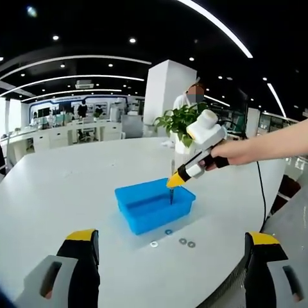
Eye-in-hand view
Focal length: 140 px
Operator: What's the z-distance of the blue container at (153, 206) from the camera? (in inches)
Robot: 13.5
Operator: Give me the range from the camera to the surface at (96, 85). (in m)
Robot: 4.478
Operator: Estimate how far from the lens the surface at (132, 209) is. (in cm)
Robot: 32.4
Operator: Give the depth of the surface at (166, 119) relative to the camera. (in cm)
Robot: 82.3
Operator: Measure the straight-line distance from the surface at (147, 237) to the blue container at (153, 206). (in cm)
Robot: 10.5
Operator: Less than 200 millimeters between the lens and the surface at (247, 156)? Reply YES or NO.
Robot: NO.
